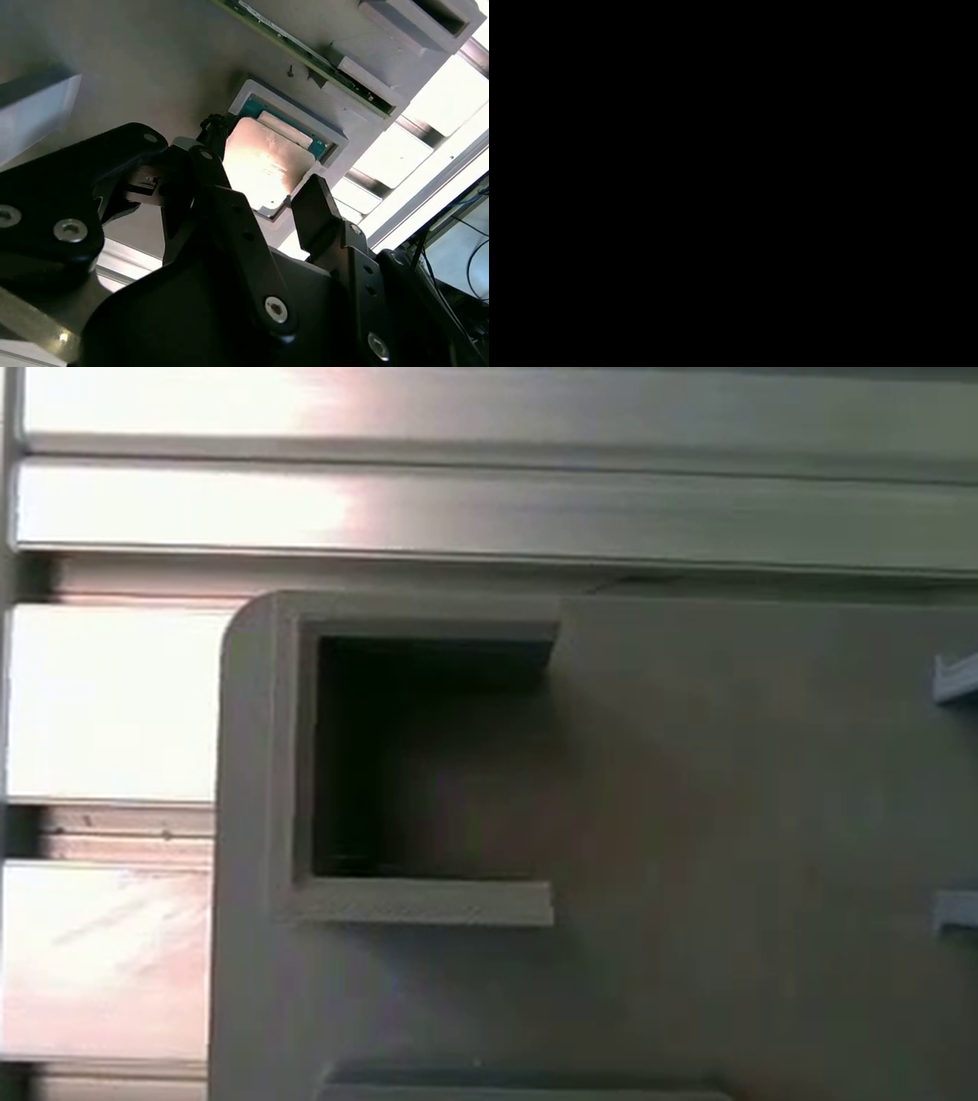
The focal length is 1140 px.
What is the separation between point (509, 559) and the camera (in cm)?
18.1

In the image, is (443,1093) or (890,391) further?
(890,391)

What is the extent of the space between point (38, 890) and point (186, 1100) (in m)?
0.04

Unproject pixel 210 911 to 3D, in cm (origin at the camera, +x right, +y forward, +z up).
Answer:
(-4.3, 17.3, -2.8)

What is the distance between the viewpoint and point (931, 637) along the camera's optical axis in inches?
6.84

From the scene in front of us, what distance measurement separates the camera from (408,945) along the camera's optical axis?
0.17 m

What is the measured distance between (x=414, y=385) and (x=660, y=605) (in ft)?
0.17

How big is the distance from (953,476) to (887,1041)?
8.9 cm

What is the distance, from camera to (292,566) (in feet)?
0.59

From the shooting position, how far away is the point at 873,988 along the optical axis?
168mm

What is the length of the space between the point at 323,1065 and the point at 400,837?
0.117 ft

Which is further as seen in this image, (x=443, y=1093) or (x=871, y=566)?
(x=871, y=566)

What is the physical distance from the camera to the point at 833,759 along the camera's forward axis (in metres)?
0.17

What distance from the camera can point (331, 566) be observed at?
0.18m

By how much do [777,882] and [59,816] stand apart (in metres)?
0.11

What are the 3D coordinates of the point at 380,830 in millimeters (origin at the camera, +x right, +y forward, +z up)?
(-16, 168, -15)

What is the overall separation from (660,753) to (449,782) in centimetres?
3.2

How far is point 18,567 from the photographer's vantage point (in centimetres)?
18.1

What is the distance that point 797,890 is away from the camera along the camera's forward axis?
169 millimetres

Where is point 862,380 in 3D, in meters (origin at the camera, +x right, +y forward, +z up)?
(0.059, 0.187, 0.056)
